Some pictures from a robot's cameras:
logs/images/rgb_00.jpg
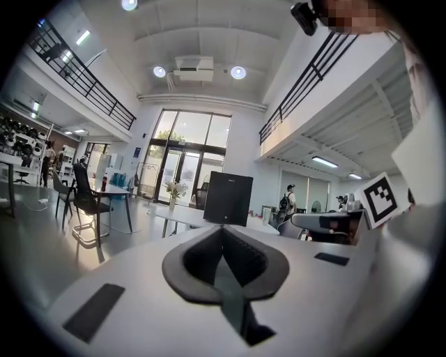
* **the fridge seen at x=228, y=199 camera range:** 3.2 ft
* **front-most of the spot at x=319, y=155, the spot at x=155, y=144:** the spot at x=319, y=155
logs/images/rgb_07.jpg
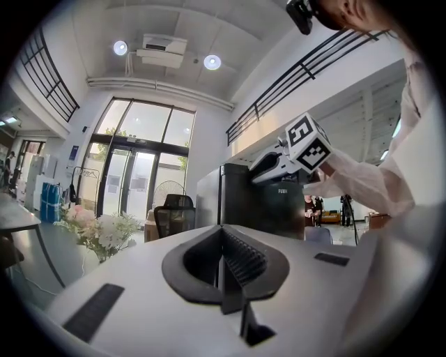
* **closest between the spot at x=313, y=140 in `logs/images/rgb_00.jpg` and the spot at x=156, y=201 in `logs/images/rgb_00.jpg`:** the spot at x=313, y=140 in `logs/images/rgb_00.jpg`
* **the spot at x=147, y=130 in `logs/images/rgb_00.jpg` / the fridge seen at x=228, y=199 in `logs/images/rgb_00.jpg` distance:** 16.6 ft
